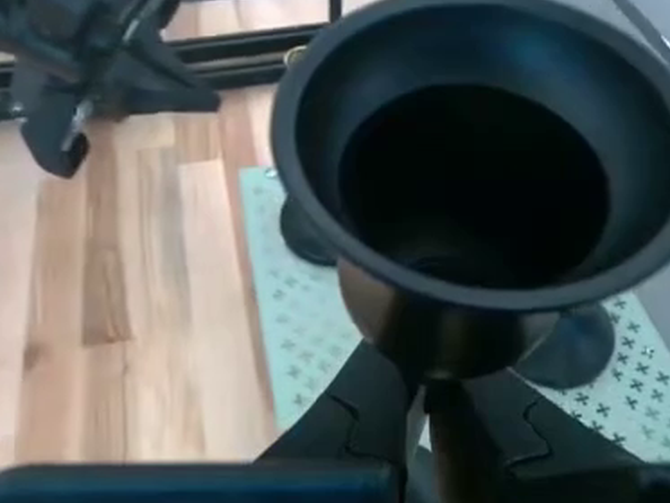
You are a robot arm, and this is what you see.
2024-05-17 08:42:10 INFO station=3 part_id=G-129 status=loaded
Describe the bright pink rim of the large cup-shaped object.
The rim is dark, not pink.
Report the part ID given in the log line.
G-129
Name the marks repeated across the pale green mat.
Small dark x-shaped marks
distance from camera to the spot at pixel [112, 123]? (Unit: m) Round it.
approx. 0.62 metres
Tell me the distance from the viewpoint to the spot at pixel [631, 72]. (Unit: m) Round it.
approx. 0.07 metres
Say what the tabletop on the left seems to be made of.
It seems to be made of wood.
